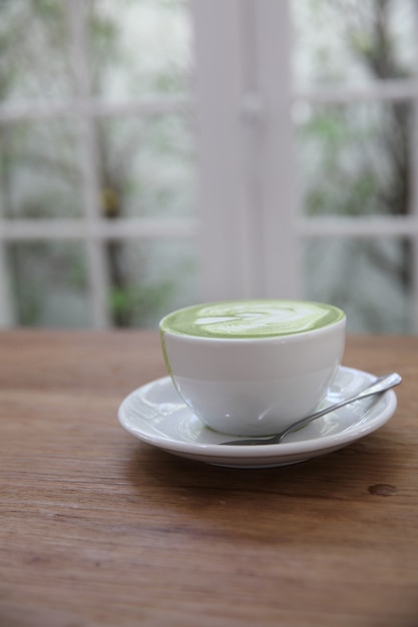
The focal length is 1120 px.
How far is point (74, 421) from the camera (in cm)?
70.3
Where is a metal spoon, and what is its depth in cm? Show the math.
Position in the image: (313, 417)
Endpoints: (221, 443), (399, 377)
Size in pixels = sqrt((399 - 221)**2 + (443 - 377)**2) = 190 px
True size ~ 11.0 cm
Distance from the camera = focal length * true size / size in pixels = 1120 * 11.0 / 190 = 64.8 cm
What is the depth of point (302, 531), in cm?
53.6
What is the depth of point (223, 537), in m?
0.54
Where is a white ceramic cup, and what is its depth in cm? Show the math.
Position in the image: (253, 362)
Endpoints: (168, 368), (343, 352)
Size in pixels = sqrt((343 - 168)**2 + (368 - 352)**2) = 176 px
True size ~ 9.5 cm
Distance from the camera = focal length * true size / size in pixels = 1120 * 9.5 / 176 = 60.5 cm
